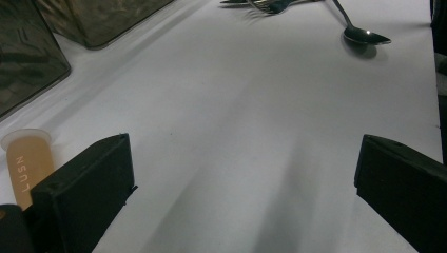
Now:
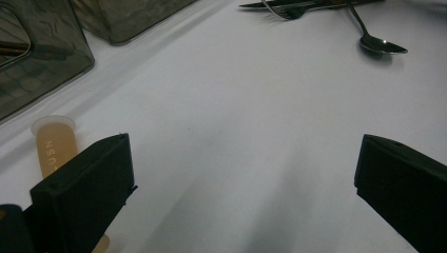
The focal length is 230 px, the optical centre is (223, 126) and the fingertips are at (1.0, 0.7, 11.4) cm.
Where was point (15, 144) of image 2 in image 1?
out of view
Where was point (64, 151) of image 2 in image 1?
[37, 166]
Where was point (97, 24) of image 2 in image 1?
[71, 29]
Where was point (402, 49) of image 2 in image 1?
[386, 39]
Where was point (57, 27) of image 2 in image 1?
[26, 34]
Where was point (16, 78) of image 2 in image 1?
out of view
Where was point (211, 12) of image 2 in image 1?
[191, 10]
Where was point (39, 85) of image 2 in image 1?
[11, 97]
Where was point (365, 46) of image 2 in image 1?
[349, 38]
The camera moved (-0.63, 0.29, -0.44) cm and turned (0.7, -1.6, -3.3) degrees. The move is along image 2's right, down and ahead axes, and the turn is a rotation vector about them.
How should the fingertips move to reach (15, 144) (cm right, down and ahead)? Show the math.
Same point in image 1: out of view, so can't triangulate
Depth by eye ≈ 13.4 cm
Right of the camera ≈ -12.3 cm
Down from the camera ≈ 1.1 cm
From the fingertips = (right, down, depth) - fingertips = (-12.3, 1.1, 13.4) - (1.0, 0.7, 11.4) = (-13.3, 0.4, 2.0) cm
Is that point where the fingertips would close? no
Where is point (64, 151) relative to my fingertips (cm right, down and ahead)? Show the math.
Same point in image 1: (37, 166)
Lens distortion: small
With the camera's turn undone = (37, 166) rotated by (-0.7, 1.6, 3.3) degrees = (45, 158)
Parallax in x = 45 - 64 = -19 px
Pixels from centre = 45 - 223 = -178 px
Depth = (focal length * move right - pixels from centre * move ahead) / parallax = (230 * (-0.63) - (-178) * (-0.44)) / (-19) = (-144.9 - 78.32) / (-19) = -223.22 / (-19) = 11.7 cm
Right of the camera = (x - centre x) * depth / focal length = (64 - 223) * 11.7 / 230 = -8.1 cm
Down from the camera = (y - centre y) * depth / focal length = (151 - 126) * 11.7 / 230 = 1.3 cm
From the fingertips = (right, down, depth) - fingertips = (-8.1, 1.3, 11.7) - (1.0, 0.7, 11.4) = (-9.1, 0.6, 0.3) cm
Is that point where the fingertips would close? no
